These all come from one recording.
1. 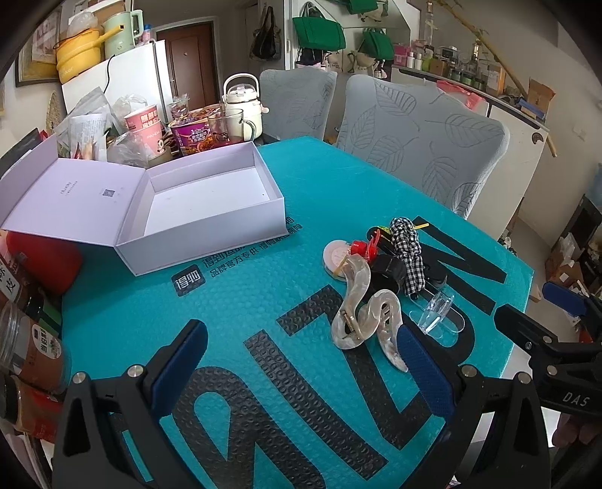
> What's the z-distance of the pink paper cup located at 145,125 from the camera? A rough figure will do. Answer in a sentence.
The scene depth at the pink paper cup located at 145,125 is 14 inches.
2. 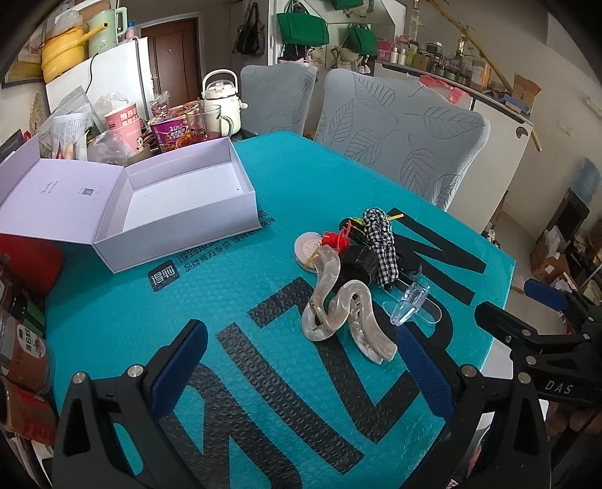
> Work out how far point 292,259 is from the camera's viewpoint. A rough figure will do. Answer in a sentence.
The z-distance from the camera to point 292,259 is 10 inches.
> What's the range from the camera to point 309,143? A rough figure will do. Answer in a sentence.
Along the camera's viewing axis, point 309,143 is 18 inches out.
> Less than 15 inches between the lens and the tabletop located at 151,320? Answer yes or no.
Yes.
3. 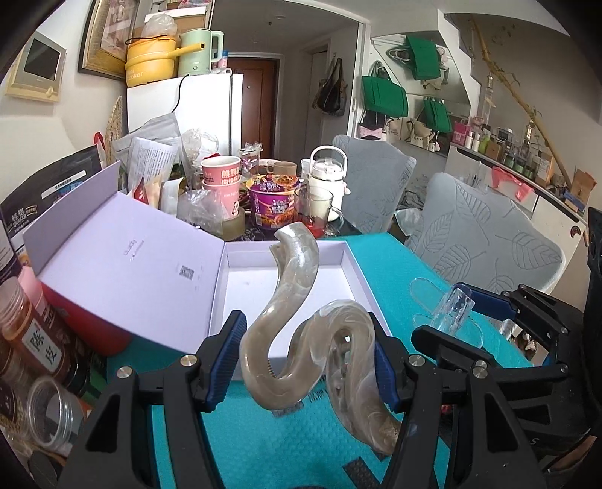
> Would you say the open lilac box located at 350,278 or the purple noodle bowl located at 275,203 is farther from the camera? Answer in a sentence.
Between the open lilac box located at 350,278 and the purple noodle bowl located at 275,203, the object deeper in the scene is the purple noodle bowl.
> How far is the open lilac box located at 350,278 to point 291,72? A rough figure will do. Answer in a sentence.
distance from the open lilac box located at 350,278 to point 291,72 is roughly 136 inches
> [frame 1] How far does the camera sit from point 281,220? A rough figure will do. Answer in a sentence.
Point 281,220 sits 11 inches from the camera.
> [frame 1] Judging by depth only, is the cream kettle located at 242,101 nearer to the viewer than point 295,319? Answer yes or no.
No.
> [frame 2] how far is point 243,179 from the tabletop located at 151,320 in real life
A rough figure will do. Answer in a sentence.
Going straight from the tabletop located at 151,320 to point 243,179 covers 9 inches.
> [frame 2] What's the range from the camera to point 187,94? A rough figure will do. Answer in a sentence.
As far as I can tell, point 187,94 is 104 inches from the camera.
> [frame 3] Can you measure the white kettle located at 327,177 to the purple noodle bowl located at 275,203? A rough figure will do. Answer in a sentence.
A straight line from the white kettle located at 327,177 to the purple noodle bowl located at 275,203 would be 5 inches long.
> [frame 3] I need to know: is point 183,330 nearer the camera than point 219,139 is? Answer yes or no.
Yes.
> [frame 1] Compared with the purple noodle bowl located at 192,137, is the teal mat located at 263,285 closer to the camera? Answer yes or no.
Yes.
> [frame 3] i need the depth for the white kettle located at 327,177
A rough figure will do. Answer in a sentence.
The white kettle located at 327,177 is at a depth of 20 inches.
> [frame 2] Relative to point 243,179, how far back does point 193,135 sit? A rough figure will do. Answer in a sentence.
The depth gap between point 243,179 and the farther point 193,135 is 4 inches.
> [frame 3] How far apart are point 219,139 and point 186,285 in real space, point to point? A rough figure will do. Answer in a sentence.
The real-world distance between point 219,139 and point 186,285 is approximately 31 inches.
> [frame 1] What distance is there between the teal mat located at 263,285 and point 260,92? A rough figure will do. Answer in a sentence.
Measured in 3D, the distance from the teal mat located at 263,285 to point 260,92 is 40 inches.
